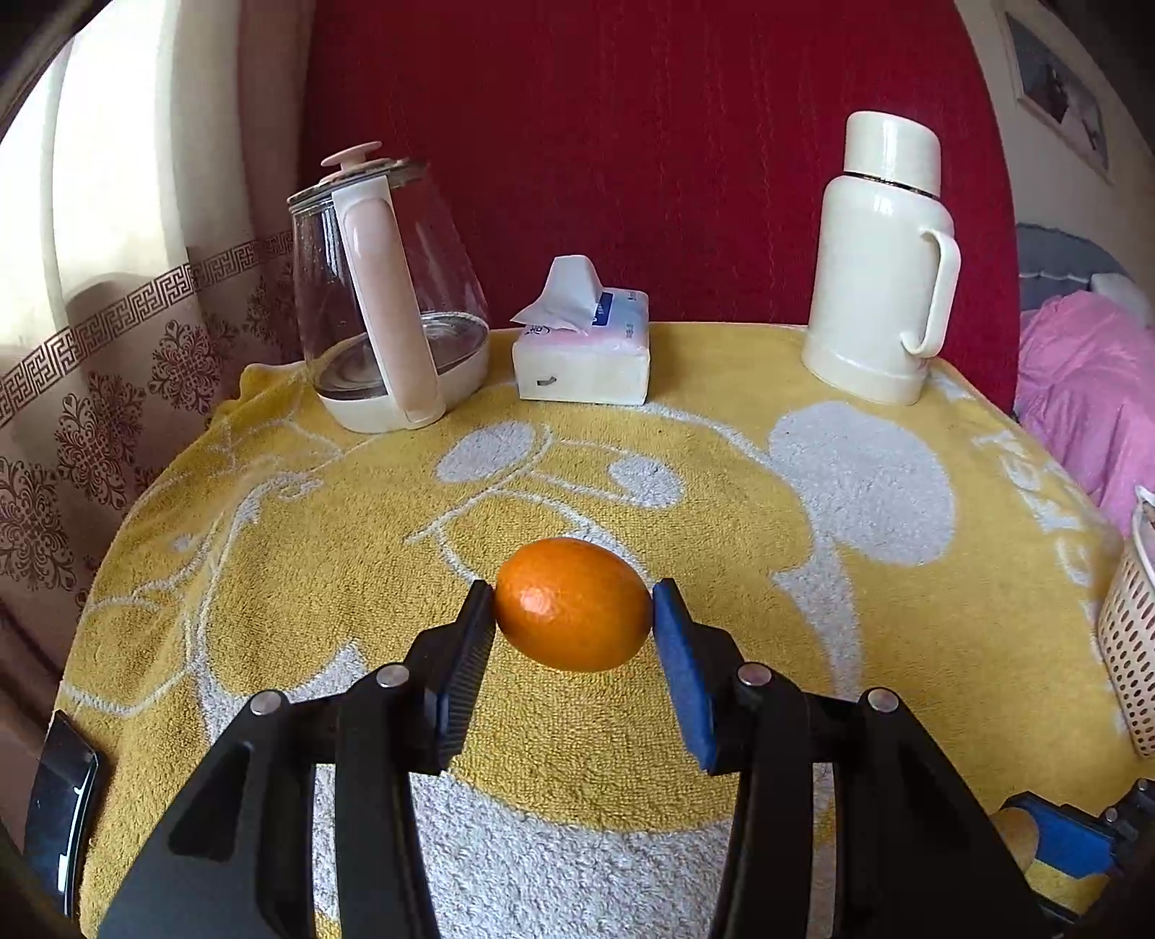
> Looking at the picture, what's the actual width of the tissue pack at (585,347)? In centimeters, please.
roughly 8.9 cm
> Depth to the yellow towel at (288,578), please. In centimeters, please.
roughly 19.0 cm
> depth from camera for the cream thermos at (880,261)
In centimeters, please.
roughly 24.4 cm
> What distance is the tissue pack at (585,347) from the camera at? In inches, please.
roughly 11.2 in
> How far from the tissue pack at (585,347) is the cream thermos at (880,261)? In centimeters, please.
roughly 23.7 cm
